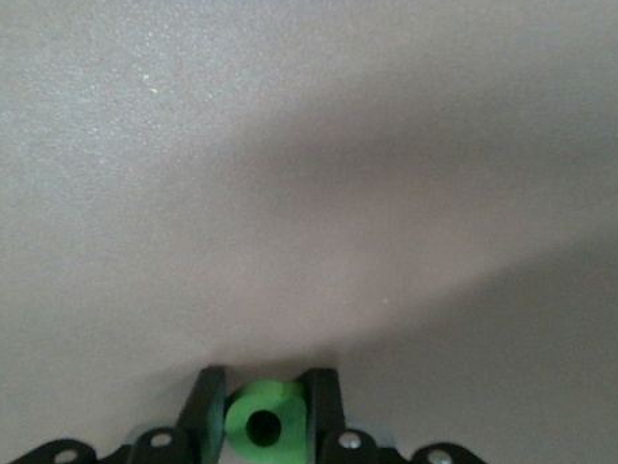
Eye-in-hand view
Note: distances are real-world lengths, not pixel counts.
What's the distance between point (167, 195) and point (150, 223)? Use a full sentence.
The distance separating point (167, 195) and point (150, 223) is roughly 1.0 cm.
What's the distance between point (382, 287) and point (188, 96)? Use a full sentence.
The distance separating point (382, 287) and point (188, 96) is roughly 7.6 cm.
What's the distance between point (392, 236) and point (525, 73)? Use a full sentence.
The distance separating point (392, 236) and point (525, 73) is roughly 5.6 cm.
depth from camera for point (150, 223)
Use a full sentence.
The distance from the camera to point (150, 223) is 15.1 cm.
